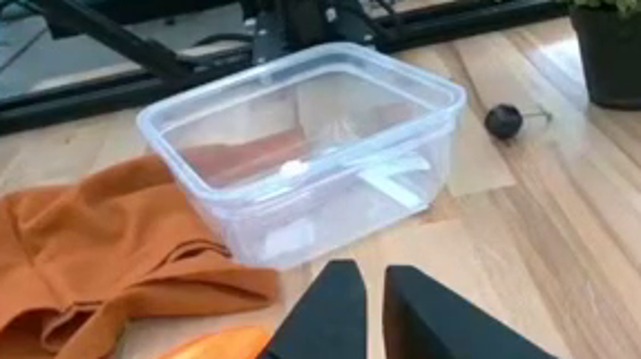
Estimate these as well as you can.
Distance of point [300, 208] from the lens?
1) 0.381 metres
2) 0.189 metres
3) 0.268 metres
1)

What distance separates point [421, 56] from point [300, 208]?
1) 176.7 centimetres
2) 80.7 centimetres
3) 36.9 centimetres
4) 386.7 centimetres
3)

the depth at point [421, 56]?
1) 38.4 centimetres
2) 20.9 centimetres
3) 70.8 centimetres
3)

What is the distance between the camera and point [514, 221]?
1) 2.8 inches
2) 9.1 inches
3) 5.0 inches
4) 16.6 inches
4)

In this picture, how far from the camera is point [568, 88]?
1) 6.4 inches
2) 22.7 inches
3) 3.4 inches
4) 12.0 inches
2)

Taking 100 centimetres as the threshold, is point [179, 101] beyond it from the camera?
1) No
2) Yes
1)

